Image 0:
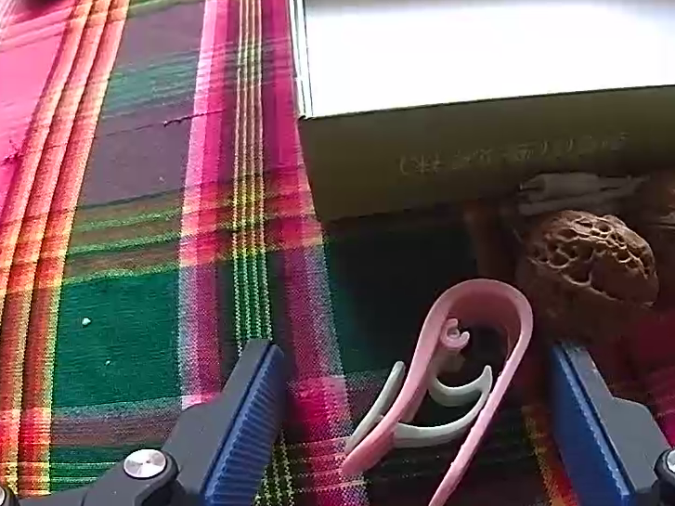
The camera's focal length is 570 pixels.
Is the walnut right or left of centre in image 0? Right
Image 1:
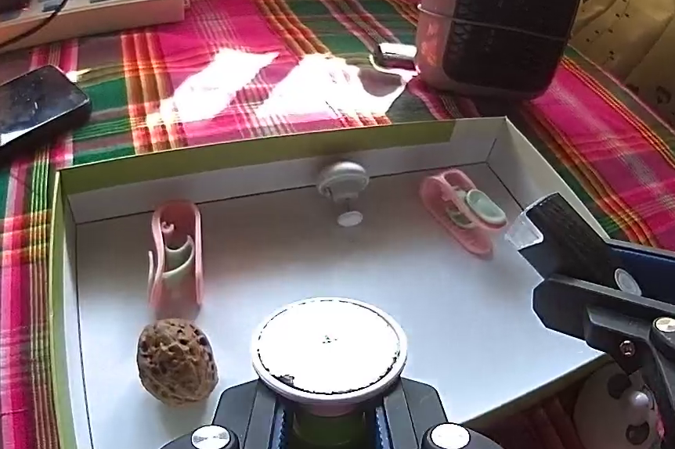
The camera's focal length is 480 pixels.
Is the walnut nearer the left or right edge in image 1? Left
